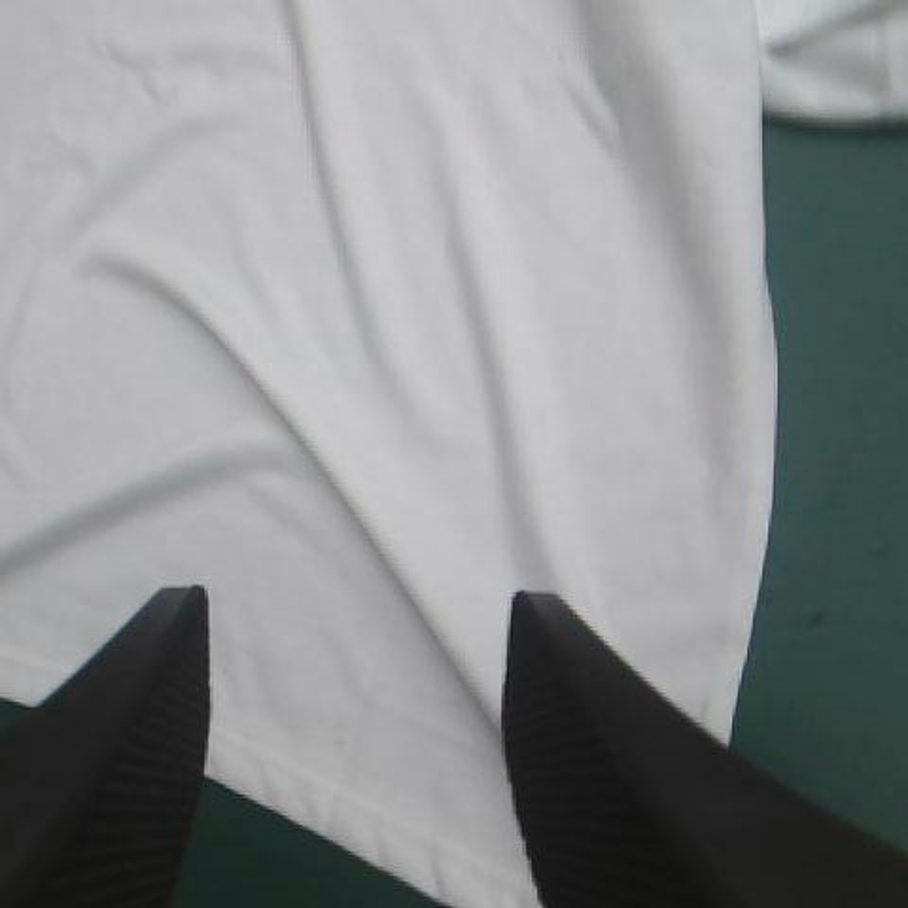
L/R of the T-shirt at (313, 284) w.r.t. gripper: left
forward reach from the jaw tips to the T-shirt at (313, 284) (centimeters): 32.8
